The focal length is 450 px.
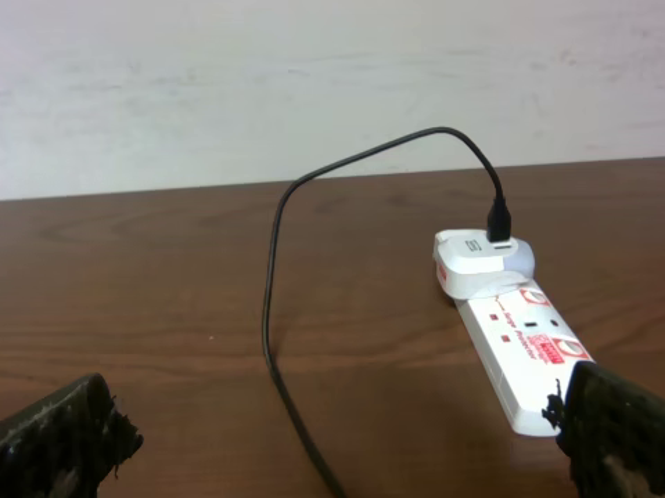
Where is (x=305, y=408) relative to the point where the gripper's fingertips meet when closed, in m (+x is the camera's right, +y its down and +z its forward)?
(-0.016, 0.069, 0.196)

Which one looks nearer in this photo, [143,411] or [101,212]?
[143,411]

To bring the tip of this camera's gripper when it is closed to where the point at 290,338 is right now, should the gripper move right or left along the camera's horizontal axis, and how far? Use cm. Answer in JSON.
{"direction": "left", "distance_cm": 3.2}

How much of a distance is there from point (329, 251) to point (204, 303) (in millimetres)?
132

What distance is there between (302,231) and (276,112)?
18.1 centimetres

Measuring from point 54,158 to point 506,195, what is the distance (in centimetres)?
58.3

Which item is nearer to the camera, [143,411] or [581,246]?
[143,411]

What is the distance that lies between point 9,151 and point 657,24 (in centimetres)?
82.4

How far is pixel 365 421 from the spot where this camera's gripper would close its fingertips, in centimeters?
20.0

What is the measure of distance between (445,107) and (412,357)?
37.5 cm

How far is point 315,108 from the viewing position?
22.48 inches

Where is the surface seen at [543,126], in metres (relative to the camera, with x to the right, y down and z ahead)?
(0.281, -0.163, 0.596)

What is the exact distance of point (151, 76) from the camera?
54.2 cm

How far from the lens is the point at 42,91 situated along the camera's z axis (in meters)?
0.545

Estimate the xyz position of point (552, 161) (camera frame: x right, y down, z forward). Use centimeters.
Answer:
(30.5, -12.2, 62.3)

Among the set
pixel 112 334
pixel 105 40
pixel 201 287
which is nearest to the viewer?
pixel 112 334

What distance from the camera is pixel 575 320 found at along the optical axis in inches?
13.75

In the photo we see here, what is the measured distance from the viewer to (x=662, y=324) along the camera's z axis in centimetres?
34.1

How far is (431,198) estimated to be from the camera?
53.8 cm

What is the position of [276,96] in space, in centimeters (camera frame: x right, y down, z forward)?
(-7.0, -19.2, 56.1)

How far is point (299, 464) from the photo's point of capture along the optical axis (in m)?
0.258

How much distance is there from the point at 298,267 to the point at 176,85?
0.971ft

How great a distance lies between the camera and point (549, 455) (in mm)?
252

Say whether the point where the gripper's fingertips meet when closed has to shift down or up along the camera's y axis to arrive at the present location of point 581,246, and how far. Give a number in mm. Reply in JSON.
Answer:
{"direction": "up", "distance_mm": 36}

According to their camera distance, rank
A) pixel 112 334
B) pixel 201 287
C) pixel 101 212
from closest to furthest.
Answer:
pixel 112 334 < pixel 201 287 < pixel 101 212

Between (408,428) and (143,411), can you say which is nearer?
(408,428)

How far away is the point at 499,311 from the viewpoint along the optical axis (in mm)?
327
